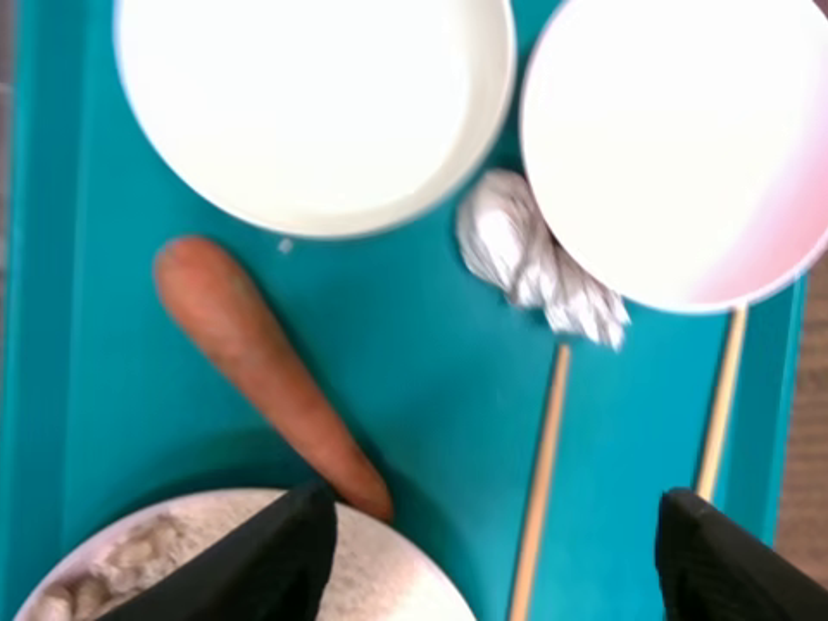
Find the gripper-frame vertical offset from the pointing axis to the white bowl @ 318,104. 2.0 inches up
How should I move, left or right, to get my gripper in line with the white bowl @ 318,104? left
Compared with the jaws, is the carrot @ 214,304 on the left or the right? left
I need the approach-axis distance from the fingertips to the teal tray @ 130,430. 4.1 inches
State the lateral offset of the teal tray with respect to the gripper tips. 5.7 inches to the left
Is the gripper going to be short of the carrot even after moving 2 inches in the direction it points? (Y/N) Y
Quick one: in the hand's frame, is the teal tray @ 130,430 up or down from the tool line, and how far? 2.6 inches down
